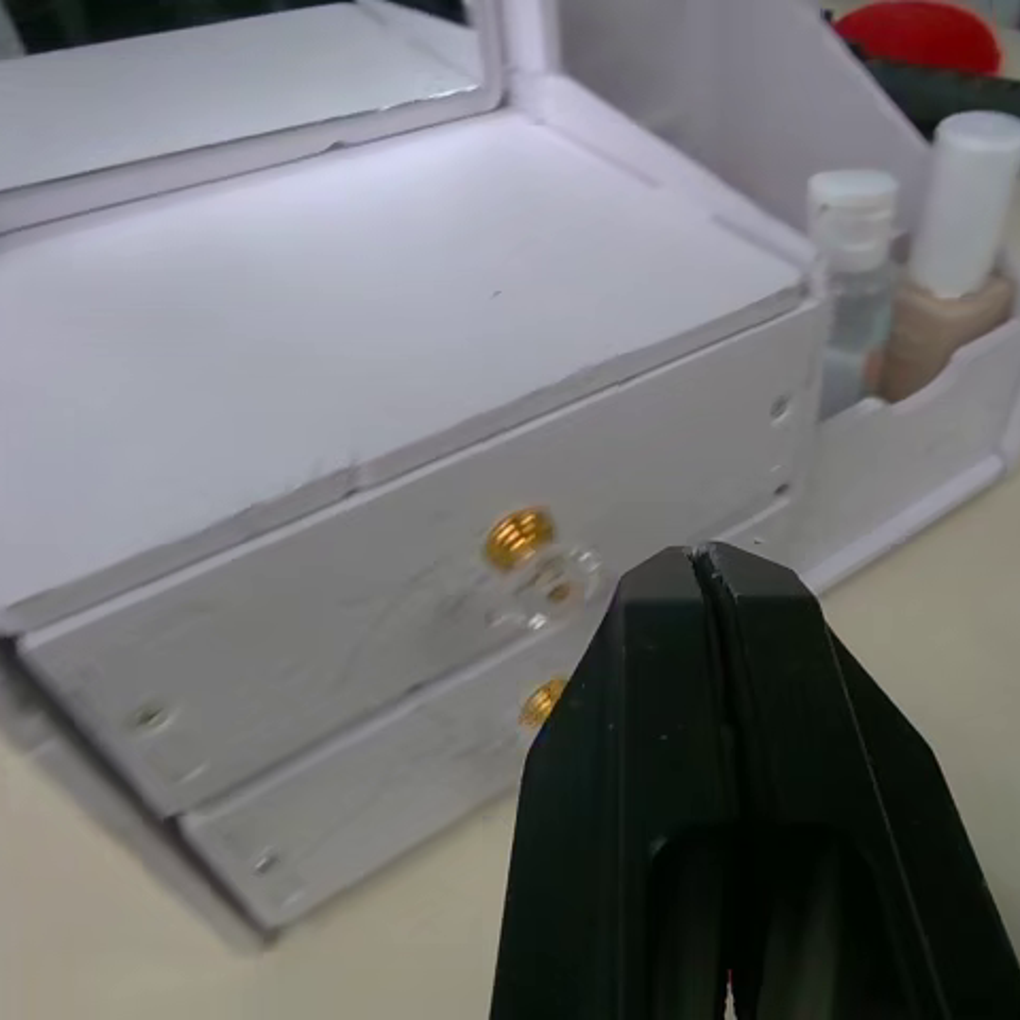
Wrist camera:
Which horizontal direction must the organizer at (224, 547) itself travel to be centred in the picture?
(1) left (2) right
Answer: (2)
which way must the drawer at (239, 659) travel sideways to end up centred in the photo?
(1) right (2) left
Answer: (1)
